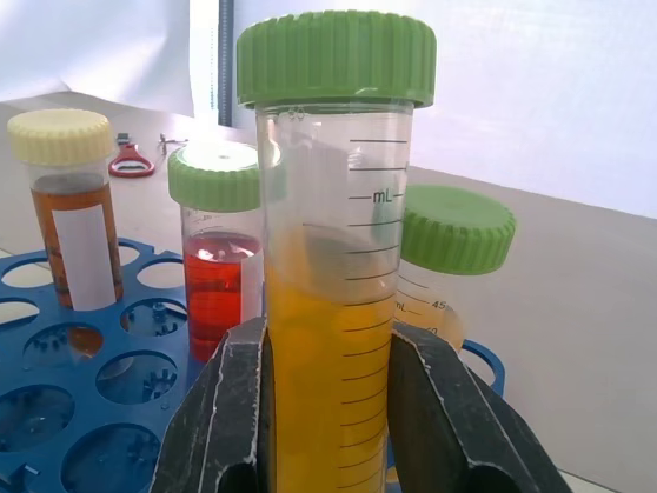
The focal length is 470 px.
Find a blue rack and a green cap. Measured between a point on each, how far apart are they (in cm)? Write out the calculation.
Blue rack: at (38, 388), depth ≈ 15.9 cm
Green cap: at (333, 53), depth ≈ 6.7 cm
Difference across the image ≈ 11.6 cm
Depth difference = 15.9 − 6.7 = 9.2 cm
Straight-line distance = √(difference across the image² + depth difference²) = √(11.6² + 9.2²) = 14.8 cm
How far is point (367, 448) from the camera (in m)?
0.092
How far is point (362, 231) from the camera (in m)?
0.078
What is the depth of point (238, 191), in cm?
14.9
